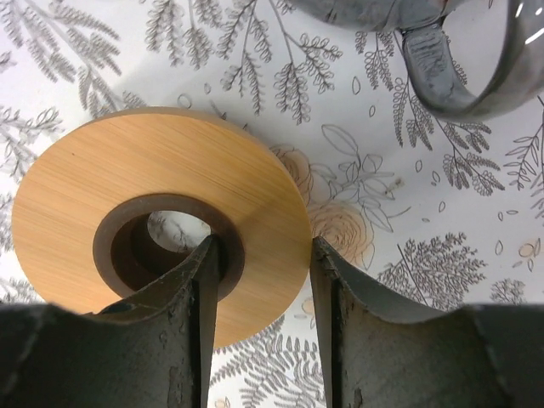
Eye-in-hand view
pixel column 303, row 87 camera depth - 14.3cm
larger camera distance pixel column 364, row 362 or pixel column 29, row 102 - pixel column 29, row 102
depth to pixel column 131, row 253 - 14.6cm
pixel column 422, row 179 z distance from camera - 15.6cm
